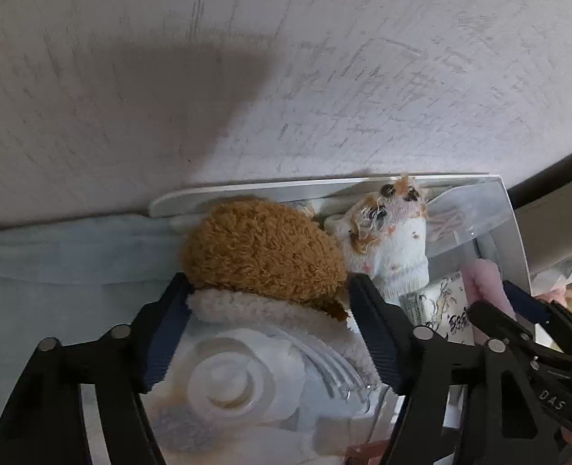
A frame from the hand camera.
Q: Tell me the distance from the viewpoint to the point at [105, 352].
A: 63 mm.
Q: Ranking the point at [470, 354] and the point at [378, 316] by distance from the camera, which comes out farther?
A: The point at [378, 316].
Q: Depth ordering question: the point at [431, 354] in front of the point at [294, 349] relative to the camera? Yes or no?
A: Yes.
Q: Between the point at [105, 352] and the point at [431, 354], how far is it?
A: 96 mm.
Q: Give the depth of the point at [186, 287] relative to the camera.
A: 104 mm.
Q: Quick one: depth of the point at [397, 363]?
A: 70 mm.
